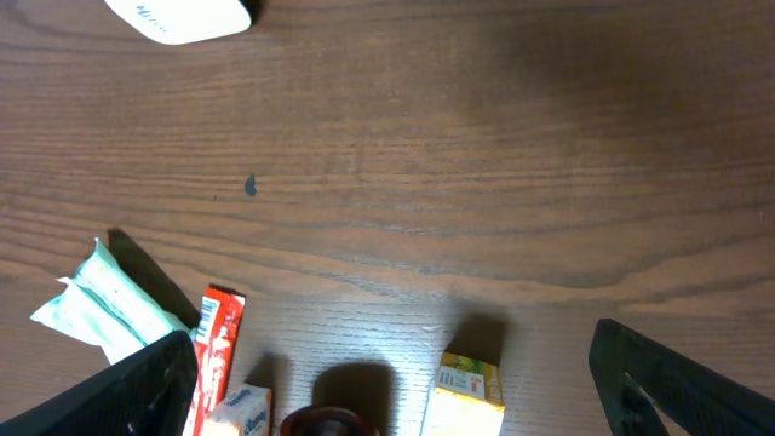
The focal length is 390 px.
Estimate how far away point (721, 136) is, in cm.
23.0
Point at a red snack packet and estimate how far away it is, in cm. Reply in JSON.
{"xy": [222, 303], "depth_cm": 29.8}
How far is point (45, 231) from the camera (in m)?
0.341
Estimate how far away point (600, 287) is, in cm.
24.4
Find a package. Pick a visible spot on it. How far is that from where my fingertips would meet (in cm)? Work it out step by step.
Where the fingertips would meet: pixel (382, 360), depth ≈ 9.5 cm
Package: pixel (464, 407), depth ≈ 20.9 cm
Forward = object depth - fingertip depth = 20.9 - 9.5 = 11.4 cm
Right of the fingertips ≈ 4.3 cm
Down from the fingertips ≈ 6.7 cm
Distance = sqrt(forward^2 + right^2 + down^2) = sqrt(11.4^2 + 4.3^2 + 6.7^2) = 13.9 cm
